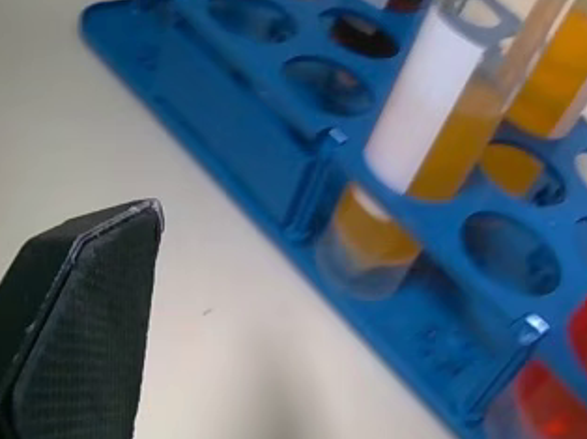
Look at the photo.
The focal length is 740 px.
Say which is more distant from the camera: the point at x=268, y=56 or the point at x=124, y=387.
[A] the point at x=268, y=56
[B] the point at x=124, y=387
A

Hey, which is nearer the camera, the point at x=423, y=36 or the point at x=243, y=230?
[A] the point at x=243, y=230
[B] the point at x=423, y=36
B

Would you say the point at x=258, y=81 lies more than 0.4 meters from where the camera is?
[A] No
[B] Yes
A

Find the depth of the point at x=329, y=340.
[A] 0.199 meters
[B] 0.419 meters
A

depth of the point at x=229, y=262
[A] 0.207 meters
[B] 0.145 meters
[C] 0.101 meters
A

